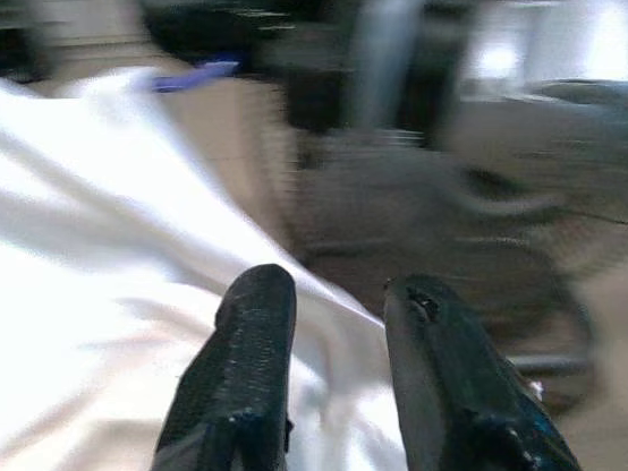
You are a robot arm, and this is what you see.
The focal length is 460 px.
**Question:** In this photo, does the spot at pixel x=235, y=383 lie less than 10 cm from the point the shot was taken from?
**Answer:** Yes.

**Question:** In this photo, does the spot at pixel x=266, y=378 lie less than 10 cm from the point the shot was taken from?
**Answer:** Yes.

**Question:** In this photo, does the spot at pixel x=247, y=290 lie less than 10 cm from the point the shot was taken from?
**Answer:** Yes.

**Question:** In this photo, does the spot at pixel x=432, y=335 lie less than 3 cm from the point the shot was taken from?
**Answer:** No.

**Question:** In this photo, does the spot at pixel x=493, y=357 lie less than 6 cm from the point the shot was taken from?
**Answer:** No.

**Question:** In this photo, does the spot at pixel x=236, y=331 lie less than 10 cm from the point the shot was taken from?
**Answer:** Yes.

